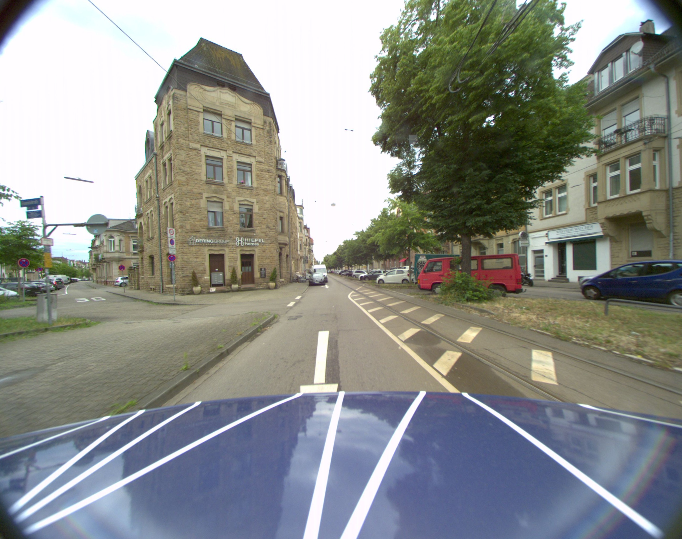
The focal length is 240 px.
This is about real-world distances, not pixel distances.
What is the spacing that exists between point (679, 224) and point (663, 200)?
4.72ft

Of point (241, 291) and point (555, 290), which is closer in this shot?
point (555, 290)

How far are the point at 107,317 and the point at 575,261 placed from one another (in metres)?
27.5

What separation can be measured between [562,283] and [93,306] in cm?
3206

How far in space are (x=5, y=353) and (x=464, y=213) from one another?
1330 cm

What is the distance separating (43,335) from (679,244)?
84.6 ft

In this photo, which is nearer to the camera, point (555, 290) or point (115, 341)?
point (115, 341)

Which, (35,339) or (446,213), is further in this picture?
(446,213)

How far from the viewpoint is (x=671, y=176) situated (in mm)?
12307

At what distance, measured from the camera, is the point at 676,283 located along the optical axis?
7588 millimetres

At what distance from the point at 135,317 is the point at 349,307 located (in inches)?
353

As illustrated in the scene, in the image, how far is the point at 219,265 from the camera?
62.8ft

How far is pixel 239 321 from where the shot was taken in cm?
797

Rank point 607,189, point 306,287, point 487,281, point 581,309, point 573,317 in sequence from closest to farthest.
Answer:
1. point 573,317
2. point 581,309
3. point 487,281
4. point 607,189
5. point 306,287

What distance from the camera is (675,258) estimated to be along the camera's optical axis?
12.3 metres

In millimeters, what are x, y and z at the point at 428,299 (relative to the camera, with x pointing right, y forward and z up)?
(3958, 11045, -1268)

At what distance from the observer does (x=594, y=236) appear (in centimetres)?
1564

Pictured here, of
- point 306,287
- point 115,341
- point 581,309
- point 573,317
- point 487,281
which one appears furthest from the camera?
point 306,287

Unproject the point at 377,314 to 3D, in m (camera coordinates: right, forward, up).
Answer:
(1.29, 8.83, -1.55)

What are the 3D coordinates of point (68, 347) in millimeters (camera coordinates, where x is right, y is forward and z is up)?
(-6128, 5365, -1674)

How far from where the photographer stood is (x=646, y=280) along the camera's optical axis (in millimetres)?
8466

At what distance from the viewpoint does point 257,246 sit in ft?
65.8

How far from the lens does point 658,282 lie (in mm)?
7970
